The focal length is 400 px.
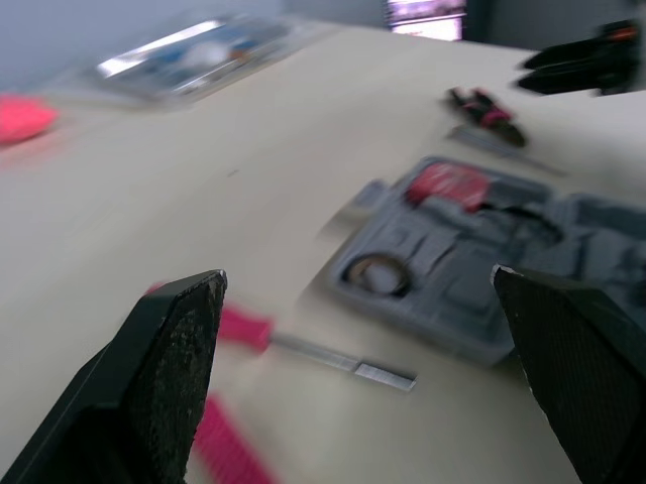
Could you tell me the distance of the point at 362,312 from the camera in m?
0.25

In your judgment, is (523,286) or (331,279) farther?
(331,279)

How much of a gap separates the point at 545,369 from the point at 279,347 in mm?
171

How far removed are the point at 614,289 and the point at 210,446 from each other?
0.819ft

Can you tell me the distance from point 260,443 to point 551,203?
27.8 centimetres

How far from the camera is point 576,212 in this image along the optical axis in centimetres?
31.1

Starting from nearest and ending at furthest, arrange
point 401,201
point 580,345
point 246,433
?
point 580,345 < point 246,433 < point 401,201

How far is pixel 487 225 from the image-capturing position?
30.5cm

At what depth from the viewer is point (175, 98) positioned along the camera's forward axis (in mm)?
537

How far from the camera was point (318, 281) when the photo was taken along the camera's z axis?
272mm

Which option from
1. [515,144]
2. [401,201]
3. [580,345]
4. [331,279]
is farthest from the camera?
[515,144]

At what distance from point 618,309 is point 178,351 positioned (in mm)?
78

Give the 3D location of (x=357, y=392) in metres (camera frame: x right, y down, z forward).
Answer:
(0.016, 0.079, 0.209)

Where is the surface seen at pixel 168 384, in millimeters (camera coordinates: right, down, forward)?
(-26, 24, 66)

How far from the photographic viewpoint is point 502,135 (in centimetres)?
45.0

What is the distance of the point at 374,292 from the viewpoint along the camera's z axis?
250 millimetres

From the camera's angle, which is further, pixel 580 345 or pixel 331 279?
pixel 331 279

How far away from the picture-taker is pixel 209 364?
0.09m

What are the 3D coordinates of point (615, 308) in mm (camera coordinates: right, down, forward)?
(51, 11, 70)

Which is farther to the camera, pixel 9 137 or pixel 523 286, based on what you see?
pixel 9 137

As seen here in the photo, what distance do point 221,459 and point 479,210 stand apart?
0.829ft

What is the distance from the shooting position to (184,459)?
7.2 centimetres

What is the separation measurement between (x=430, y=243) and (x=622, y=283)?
12.0cm
